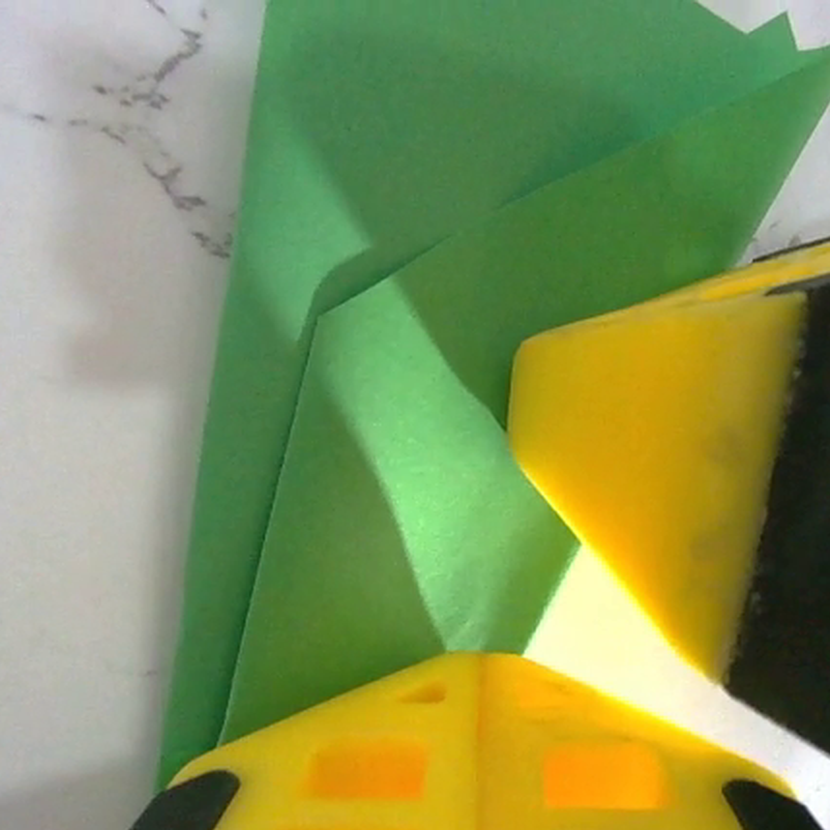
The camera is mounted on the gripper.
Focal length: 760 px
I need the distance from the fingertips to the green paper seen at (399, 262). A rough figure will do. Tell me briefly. About 5 cm straight-line.
